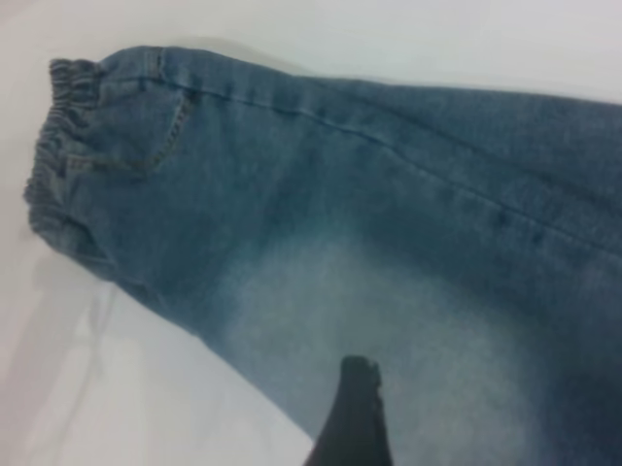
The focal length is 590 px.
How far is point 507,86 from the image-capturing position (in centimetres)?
27.9

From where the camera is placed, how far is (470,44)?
0.294 m

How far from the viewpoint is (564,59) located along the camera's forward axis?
0.265 meters

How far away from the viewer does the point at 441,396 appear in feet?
0.752

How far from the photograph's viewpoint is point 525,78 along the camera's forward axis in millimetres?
274

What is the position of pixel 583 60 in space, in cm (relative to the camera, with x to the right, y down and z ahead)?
(12.1, -7.8, 26.0)

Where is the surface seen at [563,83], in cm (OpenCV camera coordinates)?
(11.3, -6.8, 26.3)

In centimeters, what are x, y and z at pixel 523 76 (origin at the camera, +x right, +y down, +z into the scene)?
(10.0, -7.5, 27.4)

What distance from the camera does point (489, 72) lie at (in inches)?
11.20

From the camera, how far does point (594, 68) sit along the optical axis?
256 millimetres

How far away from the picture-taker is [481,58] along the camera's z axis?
28.9cm

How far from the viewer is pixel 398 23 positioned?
0.322 m
